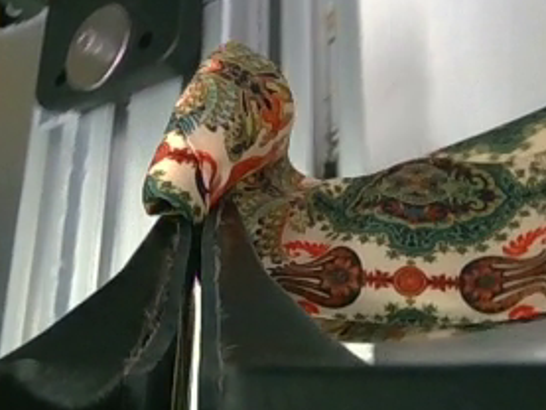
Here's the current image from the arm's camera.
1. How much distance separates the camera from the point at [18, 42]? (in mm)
298
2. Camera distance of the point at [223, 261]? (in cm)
11.0
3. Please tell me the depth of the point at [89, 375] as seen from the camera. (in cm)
7.3
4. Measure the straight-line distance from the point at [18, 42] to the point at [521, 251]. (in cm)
22.3
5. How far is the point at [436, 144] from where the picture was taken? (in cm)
17.3
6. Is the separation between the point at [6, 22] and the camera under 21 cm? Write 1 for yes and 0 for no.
0
